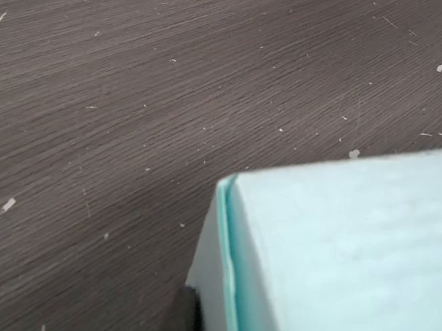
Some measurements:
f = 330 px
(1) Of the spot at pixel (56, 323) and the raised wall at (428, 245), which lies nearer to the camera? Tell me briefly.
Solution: The raised wall at (428, 245), it seems.
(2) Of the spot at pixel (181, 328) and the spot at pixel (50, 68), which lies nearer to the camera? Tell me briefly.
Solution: The spot at pixel (181, 328), it seems.
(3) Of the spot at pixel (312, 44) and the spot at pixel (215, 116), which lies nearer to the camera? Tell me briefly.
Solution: The spot at pixel (215, 116), it seems.
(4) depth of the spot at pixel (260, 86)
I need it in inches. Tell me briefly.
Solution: Somewhere near 8.7 in.
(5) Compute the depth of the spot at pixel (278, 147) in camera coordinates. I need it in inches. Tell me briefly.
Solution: Around 8.0 in.
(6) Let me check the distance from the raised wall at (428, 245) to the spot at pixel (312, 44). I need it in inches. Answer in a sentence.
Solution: The distance is about 8.7 in.
